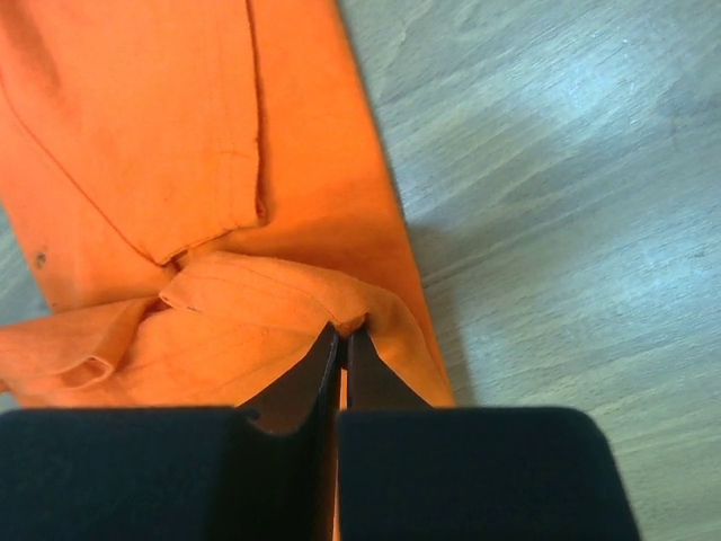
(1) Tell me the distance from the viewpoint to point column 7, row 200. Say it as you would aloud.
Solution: twenty-five centimetres
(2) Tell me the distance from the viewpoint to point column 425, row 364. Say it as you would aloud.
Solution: seventeen centimetres
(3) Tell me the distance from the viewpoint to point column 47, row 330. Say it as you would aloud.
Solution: twenty centimetres
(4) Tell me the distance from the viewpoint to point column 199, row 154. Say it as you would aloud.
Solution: twenty centimetres
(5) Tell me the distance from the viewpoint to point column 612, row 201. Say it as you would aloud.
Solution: sixteen centimetres
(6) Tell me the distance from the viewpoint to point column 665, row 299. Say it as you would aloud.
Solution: sixteen centimetres
